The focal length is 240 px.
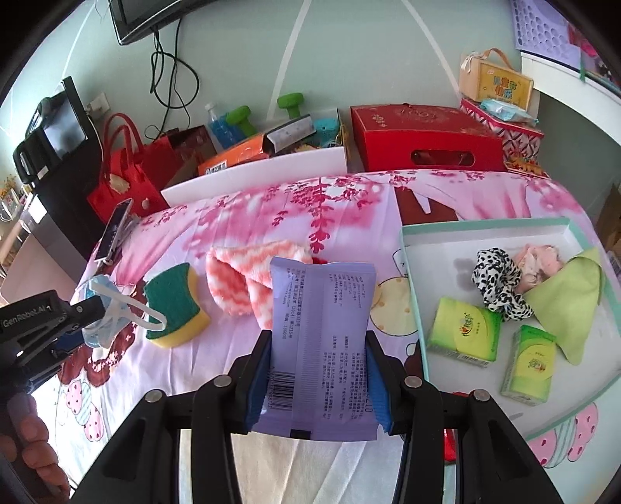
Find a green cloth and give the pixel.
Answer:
[567,299]

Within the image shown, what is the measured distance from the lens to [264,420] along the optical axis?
3.65 inches

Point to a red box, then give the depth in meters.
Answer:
(427, 136), 0.376 meters

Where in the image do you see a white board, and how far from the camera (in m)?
[256, 175], 0.410 m

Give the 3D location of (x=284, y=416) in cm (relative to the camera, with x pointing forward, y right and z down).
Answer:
(9.4, -1.4, 6.4)

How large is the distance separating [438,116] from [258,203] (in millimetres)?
478

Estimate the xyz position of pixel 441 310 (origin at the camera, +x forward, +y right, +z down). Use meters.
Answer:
(0.181, 0.107, 0.031)

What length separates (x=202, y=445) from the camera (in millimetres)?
46

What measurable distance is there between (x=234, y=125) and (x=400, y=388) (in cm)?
70.5

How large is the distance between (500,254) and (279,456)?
0.900ft

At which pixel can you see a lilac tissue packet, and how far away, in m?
[320,341], 0.107 m

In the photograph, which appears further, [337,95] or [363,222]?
[337,95]

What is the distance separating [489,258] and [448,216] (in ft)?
0.367

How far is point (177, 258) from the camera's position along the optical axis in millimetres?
325

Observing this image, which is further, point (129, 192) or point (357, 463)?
point (129, 192)

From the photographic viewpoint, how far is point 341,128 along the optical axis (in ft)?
1.468

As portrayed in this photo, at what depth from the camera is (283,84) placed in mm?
501

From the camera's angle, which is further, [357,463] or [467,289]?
[467,289]

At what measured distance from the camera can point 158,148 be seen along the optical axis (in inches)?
16.61

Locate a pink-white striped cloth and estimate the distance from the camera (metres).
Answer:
(248,279), 0.220 metres

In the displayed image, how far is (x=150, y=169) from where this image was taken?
15.92 inches

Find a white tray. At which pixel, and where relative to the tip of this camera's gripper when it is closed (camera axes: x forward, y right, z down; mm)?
(481, 229), offset (100, 197, -89)

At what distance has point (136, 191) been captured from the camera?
447 millimetres
